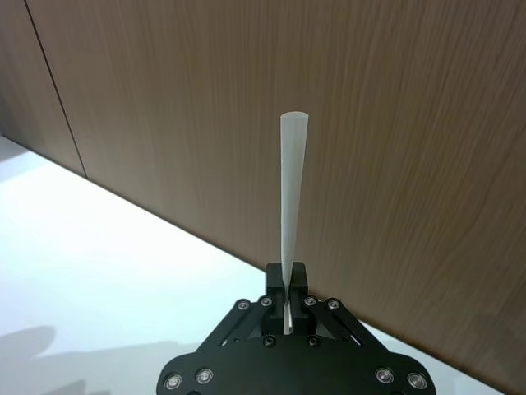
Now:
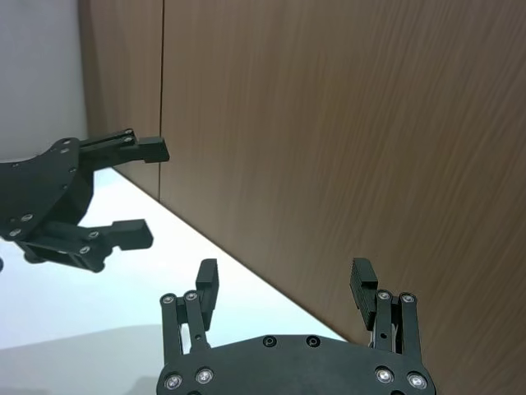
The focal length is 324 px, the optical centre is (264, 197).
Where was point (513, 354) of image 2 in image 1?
[440, 273]
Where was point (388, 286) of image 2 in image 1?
[316, 227]
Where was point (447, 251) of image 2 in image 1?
[363, 180]
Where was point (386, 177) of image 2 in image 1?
[286, 108]
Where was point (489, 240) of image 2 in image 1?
[400, 160]
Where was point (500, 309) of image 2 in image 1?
[422, 231]
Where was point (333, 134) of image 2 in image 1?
[222, 69]
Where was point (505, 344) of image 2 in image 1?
[432, 265]
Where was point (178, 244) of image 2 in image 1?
[110, 221]
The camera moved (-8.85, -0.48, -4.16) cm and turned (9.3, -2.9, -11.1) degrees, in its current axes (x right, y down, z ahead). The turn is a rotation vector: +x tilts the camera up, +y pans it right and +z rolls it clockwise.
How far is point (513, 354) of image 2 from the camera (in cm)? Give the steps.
Match in image 1: (440, 273)
Lens distortion: small
With the camera's turn undone = (440, 273) rotated by (-9.3, 2.9, 11.1) degrees = (449, 372)
Shift in x = 449 - 513 = -64 px
Pixels from centre = 449 - 264 = 185 px
Depth = (focal length · move right - pixels from centre · move ahead) / shift = (324 · (-8.85) - 185 · (-4.16)) / (-64) = (-2867.4 - (-769.6)) / (-64) = -2097.8 / (-64) = 32.8 cm
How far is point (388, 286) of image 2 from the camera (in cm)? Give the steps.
Match in image 1: (316, 227)
Lens distortion: small
With the camera's turn undone = (316, 227) rotated by (-9.3, 2.9, 11.1) degrees = (323, 293)
Shift in x = 323 - 388 = -65 px
Pixels from centre = 323 - 264 = 59 px
Depth = (focal length · move right - pixels from centre · move ahead) / shift = (324 · (-8.85) - 59 · (-4.16)) / (-65) = (-2867.4 - (-245.44)) / (-65) = -2621.96 / (-65) = 40.3 cm
